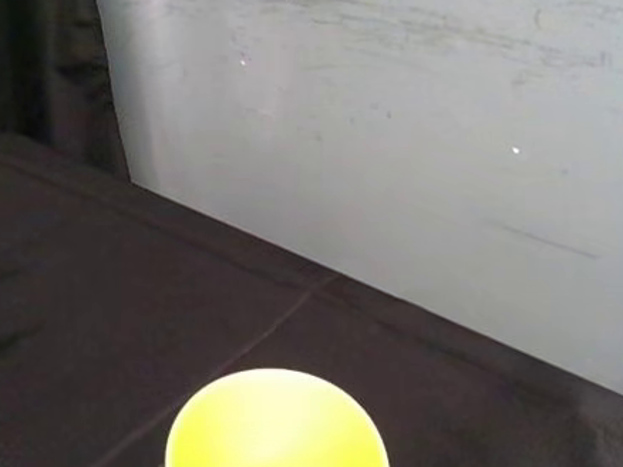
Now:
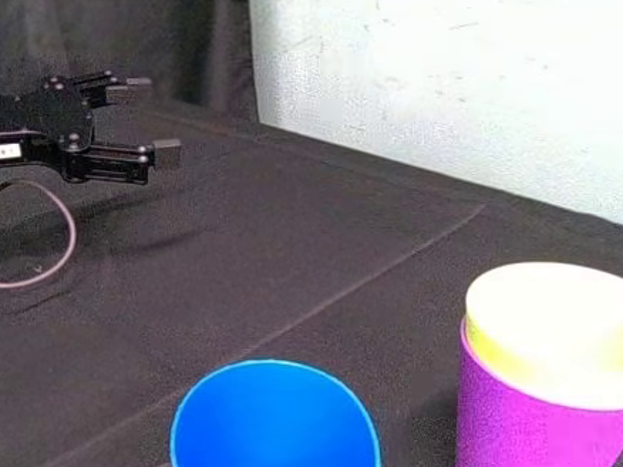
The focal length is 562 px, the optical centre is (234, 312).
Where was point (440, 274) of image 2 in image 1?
hidden
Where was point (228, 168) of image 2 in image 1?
[65, 241]
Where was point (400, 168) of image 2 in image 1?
[240, 240]
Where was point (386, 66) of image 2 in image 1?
[245, 99]
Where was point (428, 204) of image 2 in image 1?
[260, 290]
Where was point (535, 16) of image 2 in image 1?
[376, 67]
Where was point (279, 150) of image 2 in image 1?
[122, 214]
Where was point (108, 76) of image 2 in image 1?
out of view
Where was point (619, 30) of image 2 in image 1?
[448, 91]
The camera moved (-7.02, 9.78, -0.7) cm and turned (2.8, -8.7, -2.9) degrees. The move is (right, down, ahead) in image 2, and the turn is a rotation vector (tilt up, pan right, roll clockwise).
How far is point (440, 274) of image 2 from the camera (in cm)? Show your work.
In image 1: hidden, so can't triangulate
Depth by eye ~ 37.9 cm
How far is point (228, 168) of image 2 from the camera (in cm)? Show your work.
In image 1: (65, 241)
Lens distortion: small
Corrected for the turn = (65, 241) rotated by (-2.8, 8.7, 2.9) degrees = (158, 265)
Disparity in y = 265 - 168 = 97 px
Pixels from centre = 265 - 312 = -47 px
Depth = (focal length * move down - pixels from centre * move ahead) / disparity = (562 * 9.78 - (-47) * (-0.7)) / 97 = (5496.36 - 32.9) / 97 = 5463.46 / 97 = 56.3 cm
